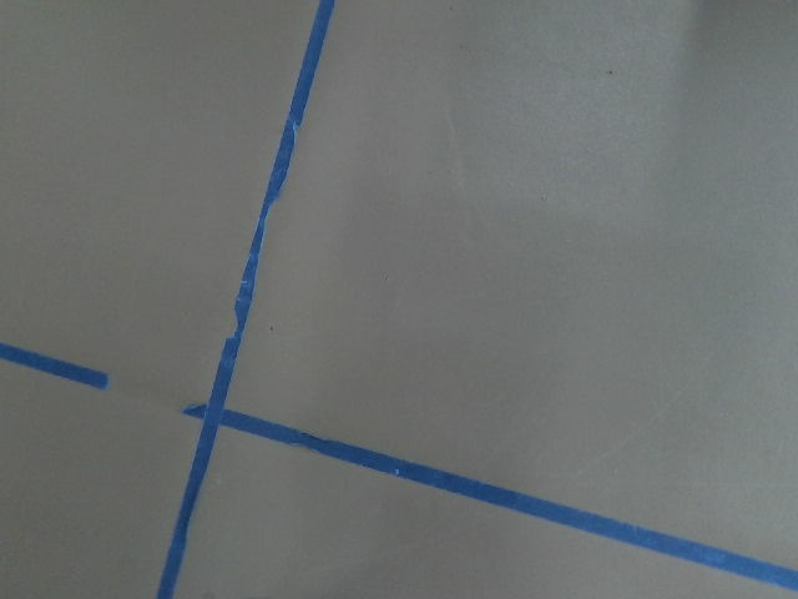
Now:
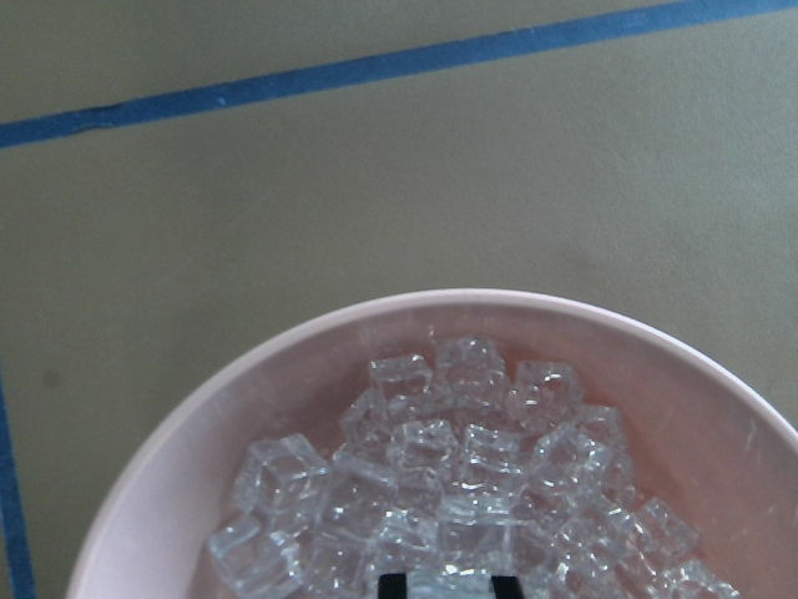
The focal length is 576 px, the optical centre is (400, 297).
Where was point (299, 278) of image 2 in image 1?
out of view
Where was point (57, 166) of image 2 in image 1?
[272, 461]
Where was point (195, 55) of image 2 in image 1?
[392, 431]
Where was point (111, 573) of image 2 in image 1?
out of view
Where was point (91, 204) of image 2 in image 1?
[283, 497]
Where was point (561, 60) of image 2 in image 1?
[648, 559]
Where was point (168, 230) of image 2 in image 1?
[325, 541]
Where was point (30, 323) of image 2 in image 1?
[210, 556]
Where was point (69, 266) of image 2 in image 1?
[251, 531]
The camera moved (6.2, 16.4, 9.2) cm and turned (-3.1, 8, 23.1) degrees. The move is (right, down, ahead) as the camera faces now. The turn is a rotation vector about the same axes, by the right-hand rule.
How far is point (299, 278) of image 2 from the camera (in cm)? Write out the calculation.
Match in image 1: out of view, so can't triangulate
Depth ≈ 23.6 cm
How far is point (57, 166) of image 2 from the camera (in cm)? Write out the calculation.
Match in image 1: (272, 461)
Lens distortion: small
Without the rotation = (272, 461) rotated by (3.1, -8, -23.1) degrees = (261, 487)
Shift in y = 487 - 166 = 321 px
Pixels from centre = 487 - 297 = 190 px
Depth = (focal length * move down - pixels from centre * move ahead) / shift = (576 * 16.4 - 190 * 9.2) / 321 = (9446.4 - 1748) / 321 = 7698.4 / 321 = 24.0 cm
